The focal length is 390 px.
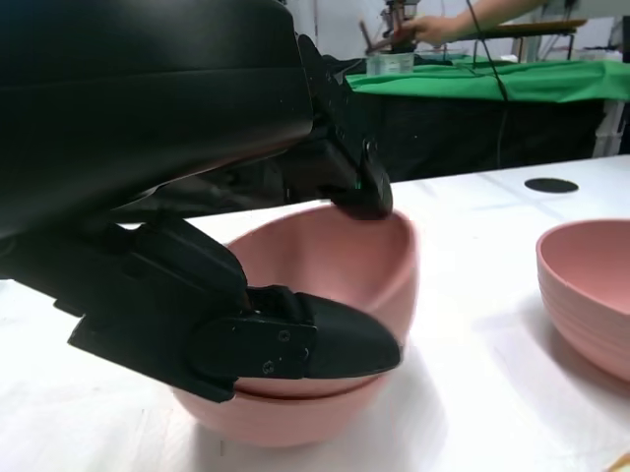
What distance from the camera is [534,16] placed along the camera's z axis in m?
1.358

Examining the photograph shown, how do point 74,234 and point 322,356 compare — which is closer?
point 74,234

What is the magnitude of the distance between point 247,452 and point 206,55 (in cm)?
18.0

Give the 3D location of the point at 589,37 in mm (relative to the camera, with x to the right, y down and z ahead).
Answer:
(1244, -920, 1789)

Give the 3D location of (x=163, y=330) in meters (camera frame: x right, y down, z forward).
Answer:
(-0.036, 0.022, 0.089)

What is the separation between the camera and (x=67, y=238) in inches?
2.90

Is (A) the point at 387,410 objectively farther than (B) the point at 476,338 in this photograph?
No

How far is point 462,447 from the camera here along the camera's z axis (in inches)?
7.03

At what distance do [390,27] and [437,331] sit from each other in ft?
3.714

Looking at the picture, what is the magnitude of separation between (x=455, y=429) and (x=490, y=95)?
0.782 m

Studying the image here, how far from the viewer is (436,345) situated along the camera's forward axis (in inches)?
9.52

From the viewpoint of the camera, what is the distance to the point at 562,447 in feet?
0.574

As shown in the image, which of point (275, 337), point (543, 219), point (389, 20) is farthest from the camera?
point (389, 20)

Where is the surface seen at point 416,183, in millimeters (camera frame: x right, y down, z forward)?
(130, -71, 526)

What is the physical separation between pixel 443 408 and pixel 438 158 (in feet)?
2.360

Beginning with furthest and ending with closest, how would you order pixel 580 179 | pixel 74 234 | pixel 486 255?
pixel 580 179, pixel 486 255, pixel 74 234

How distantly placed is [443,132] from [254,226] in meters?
0.552

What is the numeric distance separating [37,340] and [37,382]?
5.1 centimetres

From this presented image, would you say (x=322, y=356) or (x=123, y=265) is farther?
(x=322, y=356)

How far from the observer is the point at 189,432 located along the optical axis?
198mm

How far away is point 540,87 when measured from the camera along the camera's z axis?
2.652 ft

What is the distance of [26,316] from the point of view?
30.7 centimetres

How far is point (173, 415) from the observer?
208 mm
